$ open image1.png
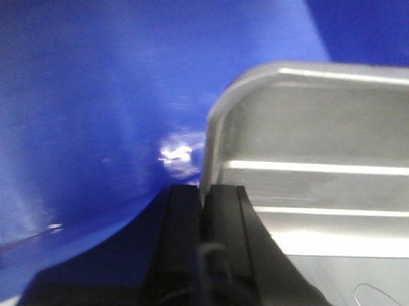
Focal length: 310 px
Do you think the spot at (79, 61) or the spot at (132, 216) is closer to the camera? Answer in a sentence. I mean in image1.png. Comparing how far the spot at (79, 61) and the spot at (132, 216) are from the camera, the nearer is the spot at (132, 216).
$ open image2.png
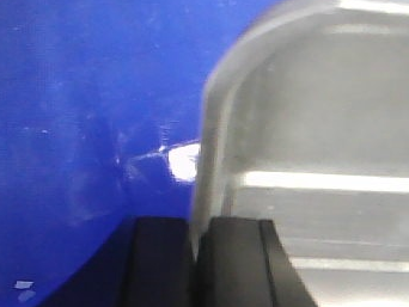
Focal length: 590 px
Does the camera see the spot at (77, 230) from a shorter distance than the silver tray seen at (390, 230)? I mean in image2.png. No
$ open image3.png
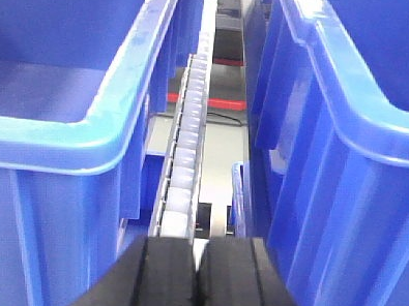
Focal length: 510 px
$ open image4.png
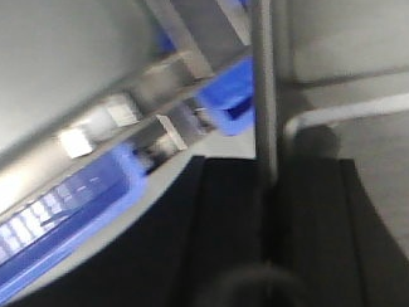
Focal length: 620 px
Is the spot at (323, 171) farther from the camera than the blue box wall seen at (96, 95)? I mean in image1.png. No
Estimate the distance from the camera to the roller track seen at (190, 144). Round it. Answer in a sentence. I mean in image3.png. From the look of it, the roller track seen at (190, 144) is 0.52 m from the camera.
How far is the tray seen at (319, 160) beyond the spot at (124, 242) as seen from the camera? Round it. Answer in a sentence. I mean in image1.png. The front-to-back separation from the spot at (124, 242) back to the tray seen at (319, 160) is 0.06 m.
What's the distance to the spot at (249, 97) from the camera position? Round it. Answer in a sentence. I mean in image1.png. Measured from the camera, the spot at (249, 97) is 0.11 m away.
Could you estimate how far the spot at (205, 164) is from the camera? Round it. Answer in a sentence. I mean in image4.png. The spot at (205, 164) lies at roughly 0.11 m from the camera.
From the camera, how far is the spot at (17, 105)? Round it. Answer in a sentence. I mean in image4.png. The camera's distance to the spot at (17, 105) comes out to 0.34 m.
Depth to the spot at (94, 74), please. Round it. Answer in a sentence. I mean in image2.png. Relative to the camera, the spot at (94, 74) sits at a depth of 0.32 m.
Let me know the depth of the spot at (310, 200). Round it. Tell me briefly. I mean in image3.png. The scene depth at the spot at (310, 200) is 0.27 m.
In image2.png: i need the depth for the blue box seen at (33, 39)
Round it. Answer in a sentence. Relative to the camera, the blue box seen at (33, 39) sits at a depth of 0.32 m.
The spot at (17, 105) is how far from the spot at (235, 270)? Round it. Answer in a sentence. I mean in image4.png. Measured in 3D, the distance from the spot at (235, 270) to the spot at (17, 105) is 0.28 m.
